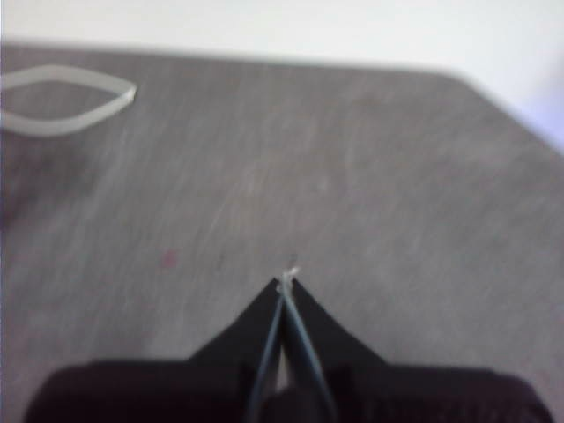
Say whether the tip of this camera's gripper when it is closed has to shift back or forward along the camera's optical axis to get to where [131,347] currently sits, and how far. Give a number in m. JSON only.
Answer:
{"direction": "forward", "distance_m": 0.096}

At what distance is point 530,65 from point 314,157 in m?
0.59

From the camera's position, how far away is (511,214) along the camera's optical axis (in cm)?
38.7

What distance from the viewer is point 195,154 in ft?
1.36

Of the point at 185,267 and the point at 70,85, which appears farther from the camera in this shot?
the point at 70,85

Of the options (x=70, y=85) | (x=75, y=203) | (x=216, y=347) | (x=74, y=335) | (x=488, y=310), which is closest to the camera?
(x=216, y=347)

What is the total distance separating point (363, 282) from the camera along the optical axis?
0.29m

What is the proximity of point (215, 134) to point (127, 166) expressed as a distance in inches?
4.38

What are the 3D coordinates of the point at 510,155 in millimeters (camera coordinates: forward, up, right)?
(494, 68, 274)

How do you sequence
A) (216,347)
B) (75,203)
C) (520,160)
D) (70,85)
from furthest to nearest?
1. (70,85)
2. (520,160)
3. (75,203)
4. (216,347)

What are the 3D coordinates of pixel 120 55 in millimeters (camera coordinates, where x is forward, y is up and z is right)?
(642, 248, -271)

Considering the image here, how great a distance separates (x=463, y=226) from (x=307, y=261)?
15.8 centimetres

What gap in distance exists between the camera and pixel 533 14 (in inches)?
27.83

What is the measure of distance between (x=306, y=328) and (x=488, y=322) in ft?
0.76

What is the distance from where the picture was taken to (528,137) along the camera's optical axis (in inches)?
21.54

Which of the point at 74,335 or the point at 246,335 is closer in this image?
the point at 246,335

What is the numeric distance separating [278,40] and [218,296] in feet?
1.84

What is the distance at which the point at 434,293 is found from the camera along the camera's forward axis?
0.29 m

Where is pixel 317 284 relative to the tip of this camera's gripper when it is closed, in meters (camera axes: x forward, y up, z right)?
(0.152, -0.028, 0.021)

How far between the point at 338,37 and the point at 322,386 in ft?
2.37

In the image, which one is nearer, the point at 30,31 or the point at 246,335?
the point at 246,335

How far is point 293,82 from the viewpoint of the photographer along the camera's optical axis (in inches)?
24.81

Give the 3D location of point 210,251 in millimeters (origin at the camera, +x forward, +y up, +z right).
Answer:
(301, -31, -60)

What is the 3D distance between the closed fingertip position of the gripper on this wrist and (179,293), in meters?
0.15

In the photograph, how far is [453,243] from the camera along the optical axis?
341 millimetres

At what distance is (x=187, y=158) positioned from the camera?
40.8cm

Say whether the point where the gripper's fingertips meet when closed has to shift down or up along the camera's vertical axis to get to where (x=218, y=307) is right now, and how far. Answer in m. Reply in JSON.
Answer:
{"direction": "down", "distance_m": 0.038}
